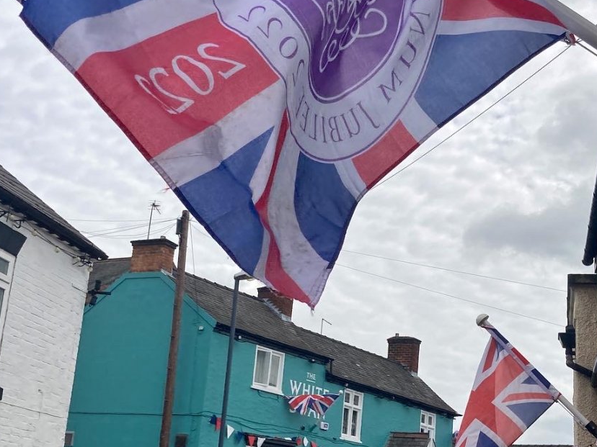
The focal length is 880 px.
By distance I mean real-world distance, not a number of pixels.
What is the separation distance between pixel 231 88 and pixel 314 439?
83.1 ft

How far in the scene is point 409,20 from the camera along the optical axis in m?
4.36

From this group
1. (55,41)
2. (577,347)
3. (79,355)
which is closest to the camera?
(55,41)

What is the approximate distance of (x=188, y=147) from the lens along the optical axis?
3.68 meters

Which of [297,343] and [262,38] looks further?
[297,343]

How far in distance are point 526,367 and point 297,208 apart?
4.36 metres

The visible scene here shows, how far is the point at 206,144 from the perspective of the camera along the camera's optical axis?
3.70 meters

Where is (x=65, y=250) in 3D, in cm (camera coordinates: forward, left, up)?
(1374, 368, -42)

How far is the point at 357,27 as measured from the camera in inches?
173

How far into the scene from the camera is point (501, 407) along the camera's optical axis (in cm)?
835

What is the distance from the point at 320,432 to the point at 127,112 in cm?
2567

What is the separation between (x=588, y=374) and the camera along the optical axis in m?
10.7

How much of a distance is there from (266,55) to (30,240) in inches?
388

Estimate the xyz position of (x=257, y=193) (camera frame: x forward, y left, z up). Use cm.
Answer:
(387, 18, 13)

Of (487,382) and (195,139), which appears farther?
(487,382)

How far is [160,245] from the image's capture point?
86.9 ft

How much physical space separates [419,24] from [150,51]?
1372 mm

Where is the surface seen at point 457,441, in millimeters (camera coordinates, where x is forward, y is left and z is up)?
(9501, -1713, -2358)

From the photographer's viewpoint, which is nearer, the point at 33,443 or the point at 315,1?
the point at 315,1

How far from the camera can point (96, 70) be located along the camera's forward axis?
3.64 metres

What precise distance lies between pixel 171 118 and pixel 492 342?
5813 mm

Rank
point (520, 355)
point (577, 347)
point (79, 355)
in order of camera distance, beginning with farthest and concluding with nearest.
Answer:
point (79, 355) → point (577, 347) → point (520, 355)

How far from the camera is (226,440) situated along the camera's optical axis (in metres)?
24.6
